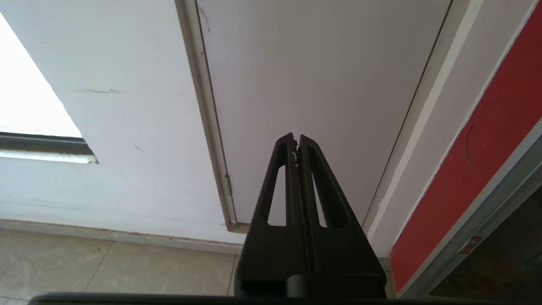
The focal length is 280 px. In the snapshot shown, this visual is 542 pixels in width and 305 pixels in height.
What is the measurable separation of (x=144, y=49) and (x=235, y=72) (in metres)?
0.21

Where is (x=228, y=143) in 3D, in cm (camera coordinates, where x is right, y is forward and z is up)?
(-13.3, 83.9, 2.9)

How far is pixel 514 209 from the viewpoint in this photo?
57.2cm

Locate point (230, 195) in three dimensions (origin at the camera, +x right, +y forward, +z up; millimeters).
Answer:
(-152, 1016, -159)

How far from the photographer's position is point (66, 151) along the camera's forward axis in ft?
3.13

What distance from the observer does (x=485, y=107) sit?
586 mm

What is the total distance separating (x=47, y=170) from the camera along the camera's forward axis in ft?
3.26

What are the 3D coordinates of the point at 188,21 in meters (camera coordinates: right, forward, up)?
(-0.180, 0.594, 0.283)

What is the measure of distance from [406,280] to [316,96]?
0.69 meters

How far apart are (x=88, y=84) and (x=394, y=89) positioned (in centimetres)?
77.2

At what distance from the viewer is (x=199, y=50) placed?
641 mm

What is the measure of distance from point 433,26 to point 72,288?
1.54 metres

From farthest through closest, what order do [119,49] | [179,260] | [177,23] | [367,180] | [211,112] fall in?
[179,260] → [367,180] → [211,112] → [119,49] → [177,23]

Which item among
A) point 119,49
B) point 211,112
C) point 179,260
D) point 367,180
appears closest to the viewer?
point 119,49

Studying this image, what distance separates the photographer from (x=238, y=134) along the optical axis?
0.81 meters

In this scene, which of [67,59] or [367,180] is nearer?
[67,59]

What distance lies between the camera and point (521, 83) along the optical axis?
49.5 cm

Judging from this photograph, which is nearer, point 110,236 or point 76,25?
point 76,25

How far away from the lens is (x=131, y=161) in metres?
0.90

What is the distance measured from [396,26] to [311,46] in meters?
0.18

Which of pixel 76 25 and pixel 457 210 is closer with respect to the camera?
pixel 76 25

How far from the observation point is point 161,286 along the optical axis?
1.15 m

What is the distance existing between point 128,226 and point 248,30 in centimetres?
104.1
